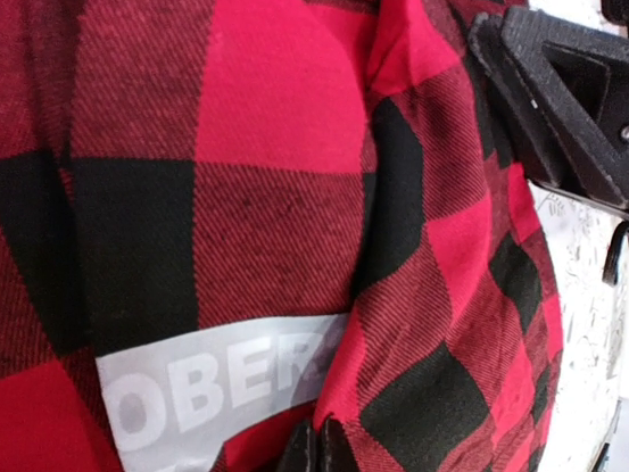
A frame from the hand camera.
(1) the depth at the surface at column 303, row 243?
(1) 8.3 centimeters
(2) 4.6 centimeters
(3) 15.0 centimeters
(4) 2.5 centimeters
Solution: 1
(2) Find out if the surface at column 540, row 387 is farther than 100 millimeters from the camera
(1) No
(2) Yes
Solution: 2
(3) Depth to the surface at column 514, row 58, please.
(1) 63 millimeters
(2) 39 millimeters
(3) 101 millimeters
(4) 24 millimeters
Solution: 3
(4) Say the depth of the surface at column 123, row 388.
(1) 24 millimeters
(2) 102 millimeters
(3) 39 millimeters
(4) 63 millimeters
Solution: 4
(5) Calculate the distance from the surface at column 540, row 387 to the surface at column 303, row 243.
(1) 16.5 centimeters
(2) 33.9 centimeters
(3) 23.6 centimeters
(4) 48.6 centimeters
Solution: 1
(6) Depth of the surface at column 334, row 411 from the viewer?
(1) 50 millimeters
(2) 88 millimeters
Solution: 2
